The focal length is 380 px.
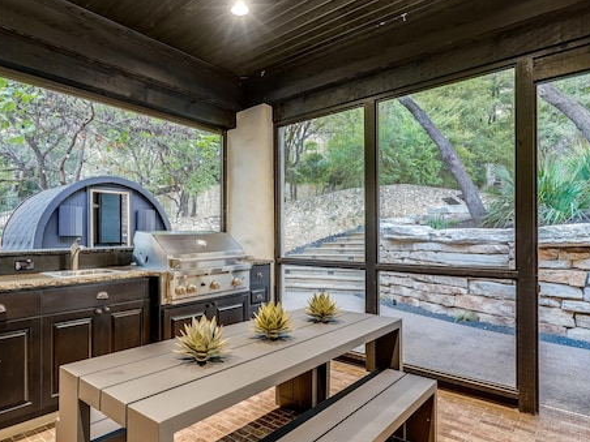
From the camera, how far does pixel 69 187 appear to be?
3.19m

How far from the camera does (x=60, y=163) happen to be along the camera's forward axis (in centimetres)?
309

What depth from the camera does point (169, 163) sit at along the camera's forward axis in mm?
4038

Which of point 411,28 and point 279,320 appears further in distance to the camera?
point 411,28

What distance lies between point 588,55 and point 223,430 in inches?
132

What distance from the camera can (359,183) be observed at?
148 inches

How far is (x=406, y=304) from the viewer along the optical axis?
11.6ft

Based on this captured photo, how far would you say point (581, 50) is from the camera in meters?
2.76

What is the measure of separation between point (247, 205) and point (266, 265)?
0.74 m

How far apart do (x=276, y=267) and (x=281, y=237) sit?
1.13 feet

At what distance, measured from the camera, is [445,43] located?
10.2 feet

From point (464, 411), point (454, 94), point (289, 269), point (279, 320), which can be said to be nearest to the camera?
point (279, 320)

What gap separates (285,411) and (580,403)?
216 cm

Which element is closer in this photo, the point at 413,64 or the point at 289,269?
the point at 413,64

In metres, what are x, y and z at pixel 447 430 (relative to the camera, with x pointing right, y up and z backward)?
(0.95, -1.33, -2.48)

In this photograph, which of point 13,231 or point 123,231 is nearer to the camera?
point 13,231

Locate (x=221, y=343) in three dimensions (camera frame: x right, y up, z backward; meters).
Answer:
(-0.32, -0.53, -1.59)

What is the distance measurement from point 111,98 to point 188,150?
42.2 inches

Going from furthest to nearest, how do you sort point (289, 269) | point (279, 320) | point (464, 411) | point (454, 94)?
point (289, 269), point (454, 94), point (464, 411), point (279, 320)

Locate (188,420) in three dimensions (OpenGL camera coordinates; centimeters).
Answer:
(-33, -62, -112)

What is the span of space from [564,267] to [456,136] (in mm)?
2128

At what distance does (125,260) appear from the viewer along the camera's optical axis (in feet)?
11.2

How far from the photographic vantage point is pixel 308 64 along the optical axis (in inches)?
151
